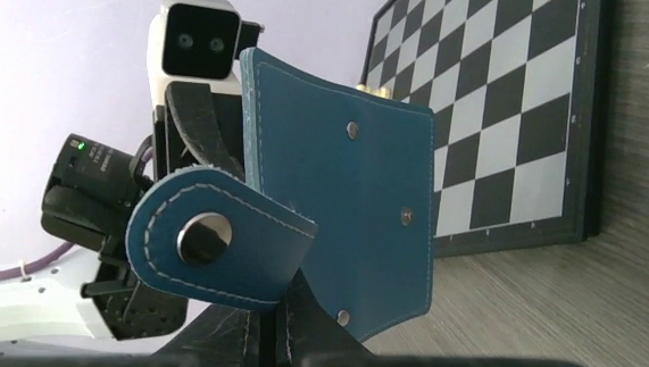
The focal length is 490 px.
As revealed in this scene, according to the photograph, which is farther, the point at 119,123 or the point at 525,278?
the point at 119,123

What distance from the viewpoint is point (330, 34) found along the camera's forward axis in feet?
2.316

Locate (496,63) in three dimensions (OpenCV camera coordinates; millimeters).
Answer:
(117, -82, 356)

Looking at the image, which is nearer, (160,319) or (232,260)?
(232,260)

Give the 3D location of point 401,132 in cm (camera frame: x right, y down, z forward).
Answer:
(3.0, -2.0, 20.0)

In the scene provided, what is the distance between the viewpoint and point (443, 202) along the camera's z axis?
360 millimetres

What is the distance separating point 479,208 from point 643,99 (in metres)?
0.104

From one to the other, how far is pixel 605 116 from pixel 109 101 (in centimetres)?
59.6

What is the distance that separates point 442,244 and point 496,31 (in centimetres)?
15.6

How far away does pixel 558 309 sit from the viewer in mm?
269

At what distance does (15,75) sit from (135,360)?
2.403 ft

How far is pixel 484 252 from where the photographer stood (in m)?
0.308

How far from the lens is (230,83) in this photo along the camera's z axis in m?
0.294

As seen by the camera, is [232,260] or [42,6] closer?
[232,260]

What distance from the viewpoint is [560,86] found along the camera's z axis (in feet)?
0.955

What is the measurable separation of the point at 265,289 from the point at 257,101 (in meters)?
0.071

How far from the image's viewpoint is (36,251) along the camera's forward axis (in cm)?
69.6

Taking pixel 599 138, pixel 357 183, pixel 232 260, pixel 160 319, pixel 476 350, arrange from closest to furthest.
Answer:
pixel 232 260 → pixel 357 183 → pixel 599 138 → pixel 476 350 → pixel 160 319

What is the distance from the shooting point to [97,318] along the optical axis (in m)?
0.345

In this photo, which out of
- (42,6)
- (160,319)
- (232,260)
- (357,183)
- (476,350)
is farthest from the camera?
(42,6)

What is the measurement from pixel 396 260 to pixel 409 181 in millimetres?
33

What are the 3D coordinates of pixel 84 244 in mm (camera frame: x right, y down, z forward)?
(-164, 42, 320)

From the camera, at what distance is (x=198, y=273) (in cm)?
8.1
